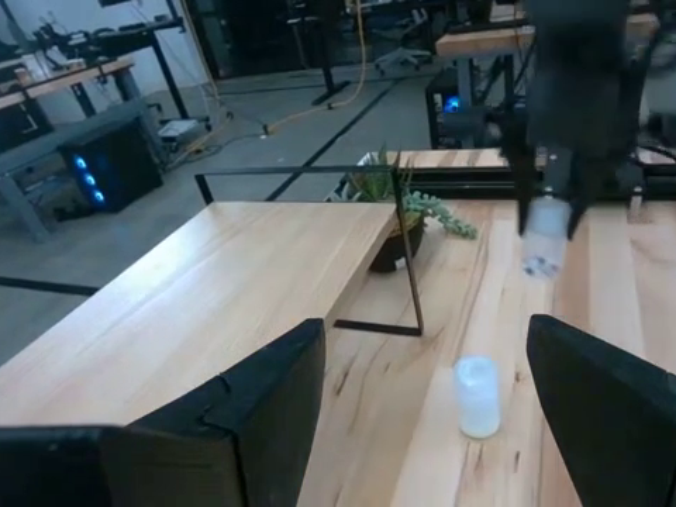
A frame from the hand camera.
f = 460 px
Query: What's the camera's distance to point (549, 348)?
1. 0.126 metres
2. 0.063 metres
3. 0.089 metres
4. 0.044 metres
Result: 3
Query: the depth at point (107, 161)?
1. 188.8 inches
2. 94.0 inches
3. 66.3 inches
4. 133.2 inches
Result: 4
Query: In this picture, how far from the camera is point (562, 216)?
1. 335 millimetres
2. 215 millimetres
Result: 1
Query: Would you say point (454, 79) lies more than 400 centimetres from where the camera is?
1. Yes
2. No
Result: 2
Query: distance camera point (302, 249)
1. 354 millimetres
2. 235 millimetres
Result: 1
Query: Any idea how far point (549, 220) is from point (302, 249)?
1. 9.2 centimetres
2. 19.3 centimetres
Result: 2
